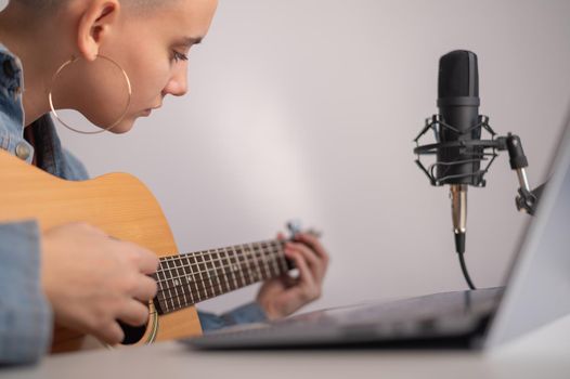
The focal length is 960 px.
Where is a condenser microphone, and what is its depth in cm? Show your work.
Location: (458, 132)
Opposite edges: (458, 50), (461, 253)
Apparent size = √((461 − 458)² + (253 − 50)²) = 203 px
Physical size ≈ 26.0 cm
Distance = focal length × physical size ÷ apparent size = 960 × 26.0 ÷ 203 = 123.0 cm
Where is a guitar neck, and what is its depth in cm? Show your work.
Location: (216, 273)
Opposite edges: (158, 289), (284, 255)
Apparent size = √((284 − 158)² + (289 − 255)²) = 131 px
Physical size ≈ 18.0 cm
Distance = focal length × physical size ÷ apparent size = 960 × 18.0 ÷ 131 = 131.9 cm
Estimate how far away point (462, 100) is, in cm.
122.2
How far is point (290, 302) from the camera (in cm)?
169.5
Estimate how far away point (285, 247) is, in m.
1.642
